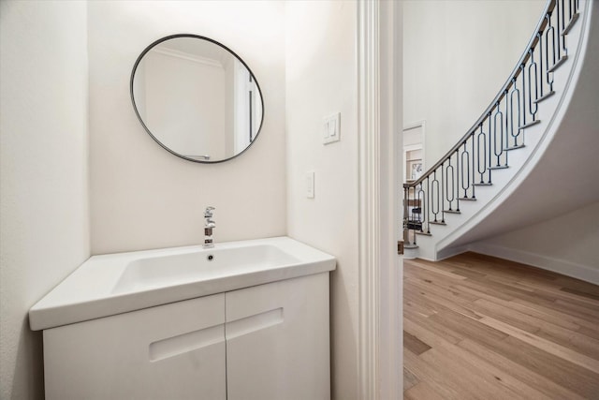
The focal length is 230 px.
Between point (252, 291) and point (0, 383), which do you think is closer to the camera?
point (0, 383)

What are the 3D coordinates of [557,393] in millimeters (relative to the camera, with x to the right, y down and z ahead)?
(1258, 945, 1141)

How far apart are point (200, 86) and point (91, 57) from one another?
1.51 ft

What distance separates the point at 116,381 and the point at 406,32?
659 centimetres

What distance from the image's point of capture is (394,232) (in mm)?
817

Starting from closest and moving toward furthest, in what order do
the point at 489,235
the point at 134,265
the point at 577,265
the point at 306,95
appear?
the point at 134,265
the point at 306,95
the point at 577,265
the point at 489,235

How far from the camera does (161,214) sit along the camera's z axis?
1185 millimetres

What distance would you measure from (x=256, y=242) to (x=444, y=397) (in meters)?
1.21

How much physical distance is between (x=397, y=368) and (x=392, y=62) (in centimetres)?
106

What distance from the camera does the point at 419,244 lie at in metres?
3.61

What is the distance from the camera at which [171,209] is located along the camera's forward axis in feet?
3.96

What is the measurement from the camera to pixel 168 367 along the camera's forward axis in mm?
718

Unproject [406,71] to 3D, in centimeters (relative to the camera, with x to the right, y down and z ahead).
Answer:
(227, -271, 495)

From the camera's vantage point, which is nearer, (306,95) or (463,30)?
(306,95)

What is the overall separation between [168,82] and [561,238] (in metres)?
4.39

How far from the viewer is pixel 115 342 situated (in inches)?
26.0

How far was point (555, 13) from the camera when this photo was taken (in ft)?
10.1

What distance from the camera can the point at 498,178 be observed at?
105 inches

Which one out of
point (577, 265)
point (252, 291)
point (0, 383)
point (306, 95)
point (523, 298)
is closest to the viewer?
point (0, 383)

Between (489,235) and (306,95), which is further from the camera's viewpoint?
(489,235)

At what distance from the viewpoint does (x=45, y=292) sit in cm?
67

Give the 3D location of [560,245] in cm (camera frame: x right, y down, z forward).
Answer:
(322, 57, 288)

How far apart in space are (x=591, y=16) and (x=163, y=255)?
314 cm
